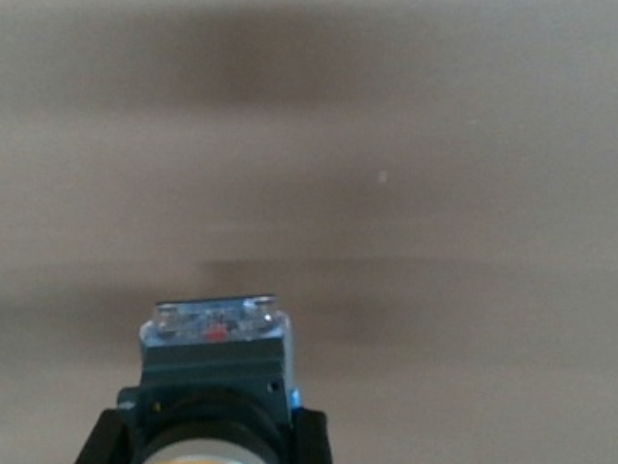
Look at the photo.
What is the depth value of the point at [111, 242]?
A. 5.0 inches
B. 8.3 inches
B
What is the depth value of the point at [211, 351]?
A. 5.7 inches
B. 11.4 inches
A
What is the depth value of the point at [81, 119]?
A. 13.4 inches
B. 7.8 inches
B
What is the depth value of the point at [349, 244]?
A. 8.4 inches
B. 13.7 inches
A
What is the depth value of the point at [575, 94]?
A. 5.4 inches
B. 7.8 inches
B
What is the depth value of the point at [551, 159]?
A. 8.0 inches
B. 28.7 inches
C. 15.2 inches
A
